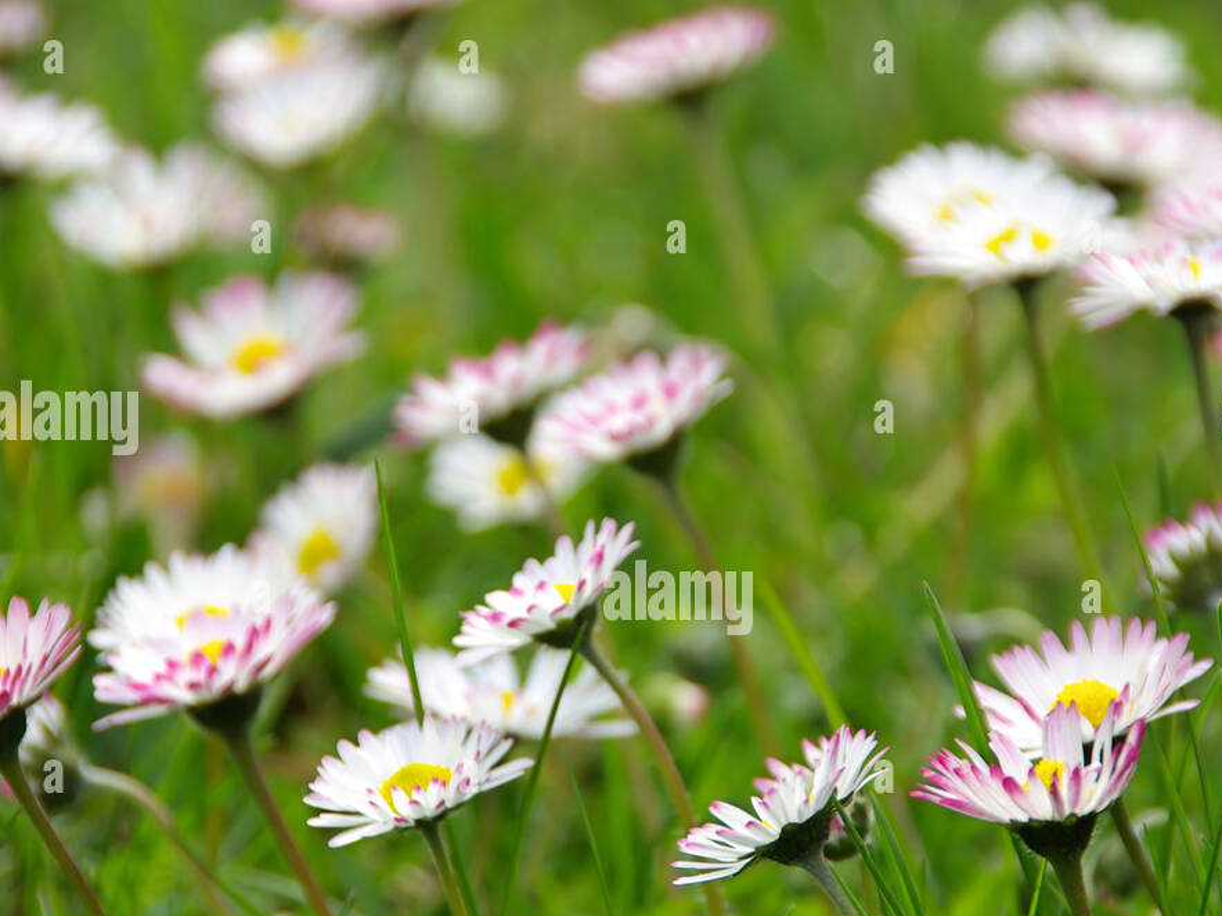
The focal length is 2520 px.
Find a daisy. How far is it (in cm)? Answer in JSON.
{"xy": [503, 692], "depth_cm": 26.3}
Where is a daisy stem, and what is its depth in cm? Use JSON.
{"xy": [688, 814], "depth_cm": 24.8}
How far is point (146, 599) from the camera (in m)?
0.26
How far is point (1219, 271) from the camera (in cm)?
25.0
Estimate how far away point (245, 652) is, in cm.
23.1
